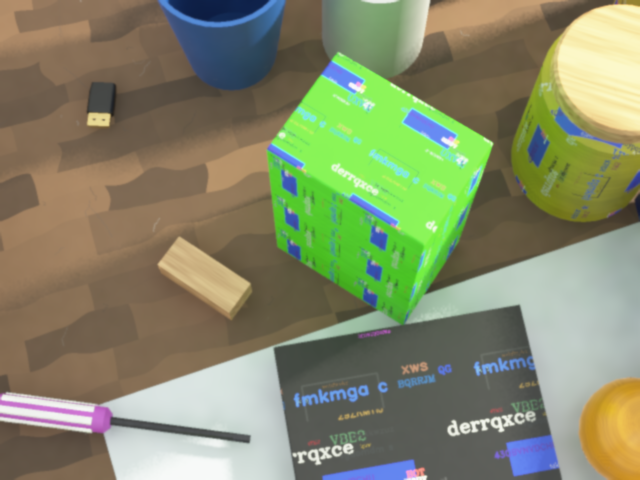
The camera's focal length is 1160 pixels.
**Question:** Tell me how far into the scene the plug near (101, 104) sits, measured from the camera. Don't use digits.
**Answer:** Seventy-six centimetres

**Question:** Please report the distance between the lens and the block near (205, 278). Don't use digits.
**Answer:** Seventy-one centimetres

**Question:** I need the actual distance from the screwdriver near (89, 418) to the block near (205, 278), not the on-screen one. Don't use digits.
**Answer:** Eleven centimetres

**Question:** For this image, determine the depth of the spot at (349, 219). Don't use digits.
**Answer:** Sixty centimetres

